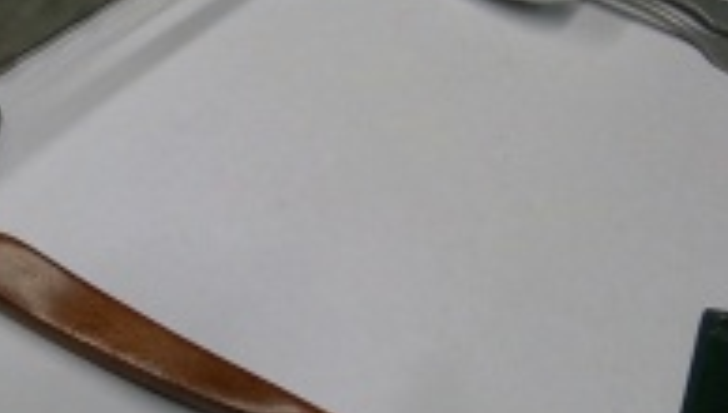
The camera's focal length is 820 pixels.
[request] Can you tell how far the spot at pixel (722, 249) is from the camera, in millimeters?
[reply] 240mm
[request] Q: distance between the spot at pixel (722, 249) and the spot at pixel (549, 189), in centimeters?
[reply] 4.7cm
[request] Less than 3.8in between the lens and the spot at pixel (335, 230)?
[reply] no
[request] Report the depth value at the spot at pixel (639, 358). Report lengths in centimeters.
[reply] 20.3cm
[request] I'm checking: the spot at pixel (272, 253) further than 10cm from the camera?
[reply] yes
